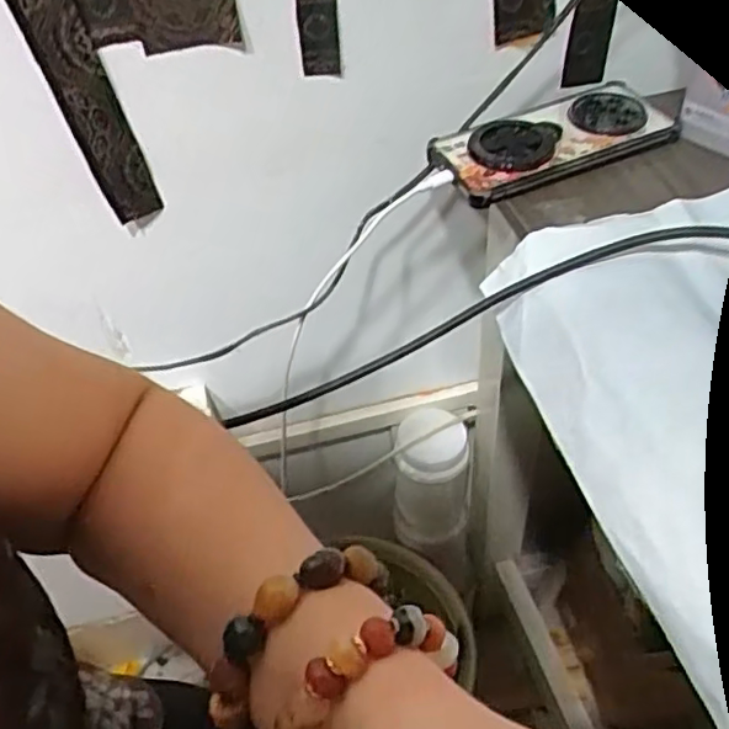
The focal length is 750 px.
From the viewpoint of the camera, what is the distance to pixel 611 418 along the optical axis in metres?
0.394

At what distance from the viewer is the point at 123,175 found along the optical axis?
544 millimetres

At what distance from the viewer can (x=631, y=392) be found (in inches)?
15.53

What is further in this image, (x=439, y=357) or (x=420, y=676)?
(x=439, y=357)

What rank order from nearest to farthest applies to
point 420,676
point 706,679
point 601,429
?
point 420,676 < point 706,679 < point 601,429

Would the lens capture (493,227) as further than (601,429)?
Yes

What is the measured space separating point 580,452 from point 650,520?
2.24 inches

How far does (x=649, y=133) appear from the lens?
1.725 feet

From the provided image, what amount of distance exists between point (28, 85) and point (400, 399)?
1.523 feet

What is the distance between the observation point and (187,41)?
1.608 ft

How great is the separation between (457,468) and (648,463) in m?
0.398

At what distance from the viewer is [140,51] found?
1.590ft

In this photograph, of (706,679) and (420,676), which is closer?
(420,676)

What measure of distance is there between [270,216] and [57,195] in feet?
0.560

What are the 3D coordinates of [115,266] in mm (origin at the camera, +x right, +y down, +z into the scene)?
(-193, -76, 584)

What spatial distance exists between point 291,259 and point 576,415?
13.00 inches

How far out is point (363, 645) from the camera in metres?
0.221

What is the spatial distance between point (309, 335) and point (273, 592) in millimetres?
472

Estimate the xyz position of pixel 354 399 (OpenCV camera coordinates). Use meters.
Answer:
(-0.011, 0.036, 0.783)

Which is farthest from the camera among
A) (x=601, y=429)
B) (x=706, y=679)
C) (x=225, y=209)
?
(x=225, y=209)

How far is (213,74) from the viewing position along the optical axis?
50.4cm

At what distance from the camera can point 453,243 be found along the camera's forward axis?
65.8cm

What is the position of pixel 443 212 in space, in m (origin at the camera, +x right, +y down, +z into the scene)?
(0.066, -0.127, 0.629)
